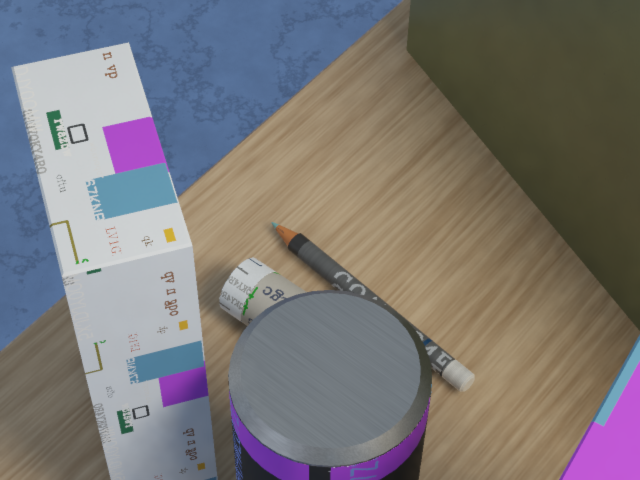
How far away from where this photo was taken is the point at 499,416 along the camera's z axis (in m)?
0.580

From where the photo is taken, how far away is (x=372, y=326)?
46.0cm

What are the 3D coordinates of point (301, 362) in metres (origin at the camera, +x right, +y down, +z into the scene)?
(-0.006, 0.039, 0.452)

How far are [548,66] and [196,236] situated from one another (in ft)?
0.570

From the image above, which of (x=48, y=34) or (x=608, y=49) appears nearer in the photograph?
(x=608, y=49)

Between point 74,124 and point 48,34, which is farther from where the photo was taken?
point 48,34

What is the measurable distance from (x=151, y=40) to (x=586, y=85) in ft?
3.663

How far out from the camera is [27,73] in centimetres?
45.2

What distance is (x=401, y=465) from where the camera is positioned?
0.455 metres

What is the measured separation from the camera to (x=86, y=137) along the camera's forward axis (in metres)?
0.437

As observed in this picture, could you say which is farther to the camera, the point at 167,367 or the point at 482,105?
the point at 482,105

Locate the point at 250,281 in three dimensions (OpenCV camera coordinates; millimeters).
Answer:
(-29, 17, 588)

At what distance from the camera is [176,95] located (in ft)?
5.164

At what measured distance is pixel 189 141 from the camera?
1534 mm

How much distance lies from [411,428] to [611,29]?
18.4cm

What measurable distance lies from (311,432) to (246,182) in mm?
234

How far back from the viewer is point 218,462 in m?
0.566
